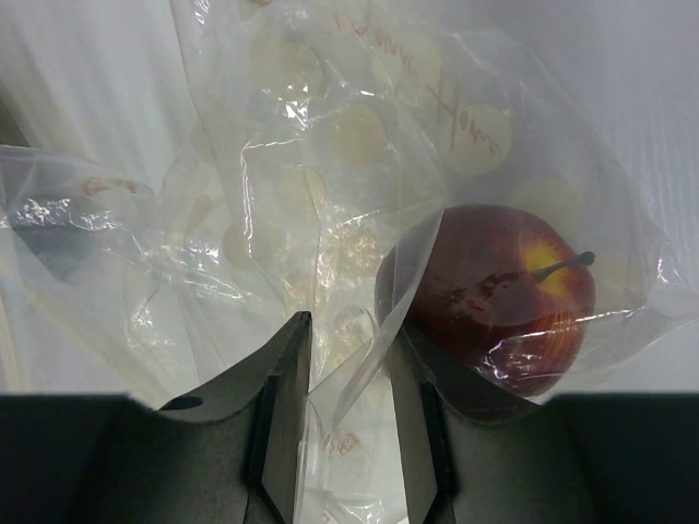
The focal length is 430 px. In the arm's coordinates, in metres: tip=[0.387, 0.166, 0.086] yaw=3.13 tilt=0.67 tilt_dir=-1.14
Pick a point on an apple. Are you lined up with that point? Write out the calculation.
Apple: at (504, 300)
Where the gripper would land if lowered vertically: (400, 264)
Gap right in the picture ≈ 0.051 m
Gap up in the picture ≈ 0.004 m
Picture right, in the arm's axes = (cos(yaw), sin(yaw)) = (cos(3.13), sin(3.13)) = (-1.000, 0.012)
Picture up, in the arm's axes = (-sin(yaw), cos(yaw)) = (-0.012, -1.000)
Move = gap right · picture right + gap up · picture up = 0.051 · (-1.000, 0.012) + 0.004 · (-0.012, -1.000) = (-0.051, -0.003) m
New position = tip + move = (0.387, 0.166) + (-0.051, -0.003) = (0.336, 0.163) m
Distance to move = √((-0.051)² + (-0.003)²) = 0.051 m
Lined up (within 0.02 m)? 0.051 ≥ 0.02, so no
